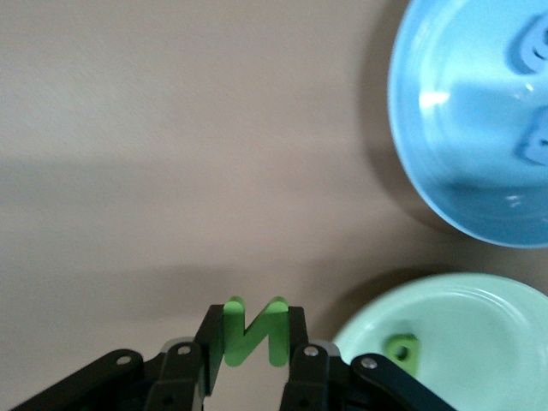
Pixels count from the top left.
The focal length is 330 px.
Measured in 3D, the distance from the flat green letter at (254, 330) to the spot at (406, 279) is 14 cm.
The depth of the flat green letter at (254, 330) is 15 cm.
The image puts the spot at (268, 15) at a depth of 20 cm.
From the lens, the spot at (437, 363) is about 25 cm away.
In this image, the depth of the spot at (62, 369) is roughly 24 cm.
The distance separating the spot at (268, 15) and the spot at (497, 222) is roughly 20 cm.
